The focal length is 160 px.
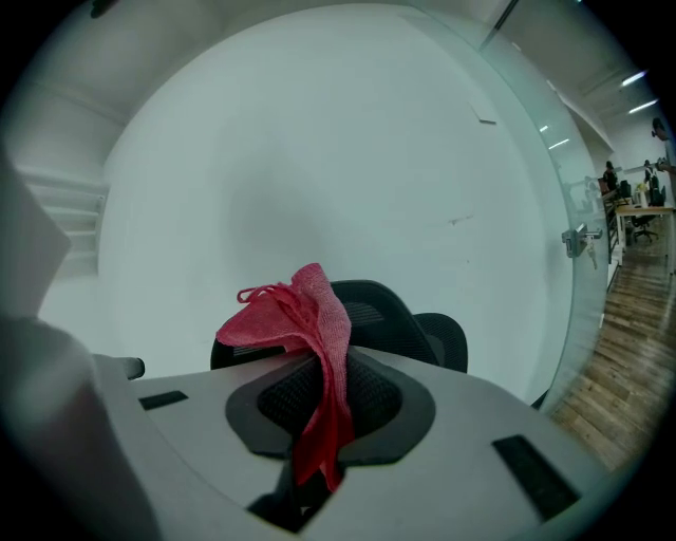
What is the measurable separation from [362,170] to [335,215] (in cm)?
12.0

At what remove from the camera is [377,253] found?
0.334m

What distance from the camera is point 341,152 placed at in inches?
12.55

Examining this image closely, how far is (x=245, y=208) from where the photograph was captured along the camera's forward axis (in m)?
0.346

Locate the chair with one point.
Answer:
[406,318]

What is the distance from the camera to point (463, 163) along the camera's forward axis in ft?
0.977

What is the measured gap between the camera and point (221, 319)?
376 millimetres

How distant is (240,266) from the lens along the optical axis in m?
0.358

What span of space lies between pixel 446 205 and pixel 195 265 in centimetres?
67.6

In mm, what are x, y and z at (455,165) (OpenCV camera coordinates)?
(292, -254, 301)

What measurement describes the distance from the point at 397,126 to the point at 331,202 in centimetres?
26.4

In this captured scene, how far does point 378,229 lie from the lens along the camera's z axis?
32.9 centimetres

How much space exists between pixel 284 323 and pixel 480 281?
17.66 inches

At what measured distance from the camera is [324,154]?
0.322 metres

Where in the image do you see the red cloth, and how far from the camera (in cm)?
[301, 318], 9.9 cm

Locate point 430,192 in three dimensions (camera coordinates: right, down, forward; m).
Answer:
(0.211, -0.171, 0.314)
